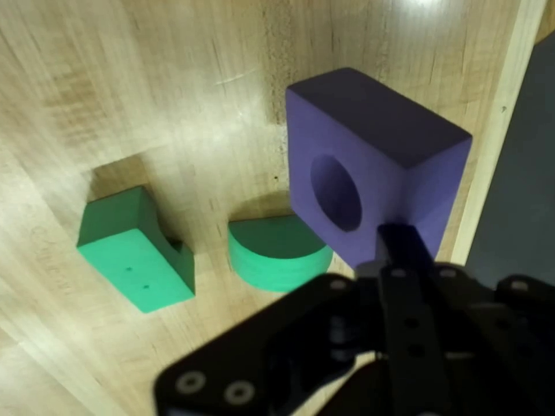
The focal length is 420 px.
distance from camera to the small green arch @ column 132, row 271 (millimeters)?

255 millimeters

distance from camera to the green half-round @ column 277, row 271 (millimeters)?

284 millimeters

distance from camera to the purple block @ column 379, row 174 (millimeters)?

158 millimeters

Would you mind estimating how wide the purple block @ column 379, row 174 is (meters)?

0.086 meters

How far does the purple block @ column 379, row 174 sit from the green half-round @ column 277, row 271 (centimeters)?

14.7 centimeters

